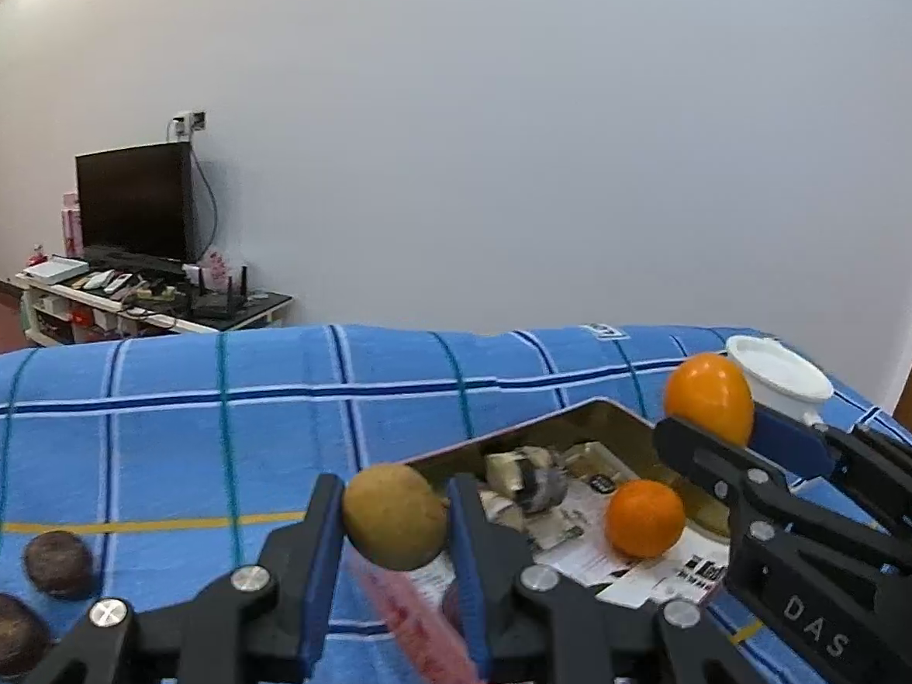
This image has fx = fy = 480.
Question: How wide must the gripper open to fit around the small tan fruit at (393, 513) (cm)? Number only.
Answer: 2.3

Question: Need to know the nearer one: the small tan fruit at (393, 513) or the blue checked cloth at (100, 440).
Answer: small tan fruit

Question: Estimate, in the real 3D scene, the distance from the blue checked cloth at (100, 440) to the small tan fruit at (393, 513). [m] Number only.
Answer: 0.236

